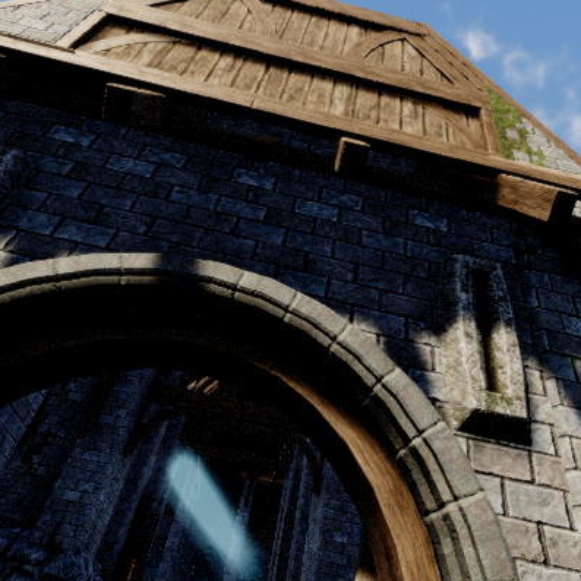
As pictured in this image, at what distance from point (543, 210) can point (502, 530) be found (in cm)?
171

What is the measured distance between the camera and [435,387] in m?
2.89

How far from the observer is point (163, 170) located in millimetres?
3654

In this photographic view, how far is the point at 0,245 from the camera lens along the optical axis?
305cm

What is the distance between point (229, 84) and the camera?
15.2 feet

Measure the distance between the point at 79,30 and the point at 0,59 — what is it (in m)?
2.11

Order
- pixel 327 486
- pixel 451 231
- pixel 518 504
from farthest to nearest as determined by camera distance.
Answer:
pixel 327 486 → pixel 451 231 → pixel 518 504

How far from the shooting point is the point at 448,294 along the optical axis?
3243 mm

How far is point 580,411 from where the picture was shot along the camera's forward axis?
113 inches

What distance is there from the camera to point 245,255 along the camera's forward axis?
328 cm

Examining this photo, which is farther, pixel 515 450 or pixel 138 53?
pixel 138 53

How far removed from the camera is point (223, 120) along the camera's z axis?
13.6 ft

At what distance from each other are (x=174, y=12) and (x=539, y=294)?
507cm

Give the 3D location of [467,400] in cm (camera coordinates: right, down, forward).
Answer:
(104, 62, 275)

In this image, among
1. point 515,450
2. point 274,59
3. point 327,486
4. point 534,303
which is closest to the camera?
point 515,450

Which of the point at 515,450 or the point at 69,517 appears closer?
the point at 515,450

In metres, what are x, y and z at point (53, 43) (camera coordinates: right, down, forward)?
(-2.25, -2.38, 4.39)

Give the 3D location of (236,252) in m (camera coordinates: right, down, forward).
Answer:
(-0.36, -0.29, 3.28)

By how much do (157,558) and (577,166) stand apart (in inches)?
1323

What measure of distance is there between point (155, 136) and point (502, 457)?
3429mm

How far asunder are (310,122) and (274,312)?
123 centimetres

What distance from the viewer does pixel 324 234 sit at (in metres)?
3.50

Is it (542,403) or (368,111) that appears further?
(368,111)
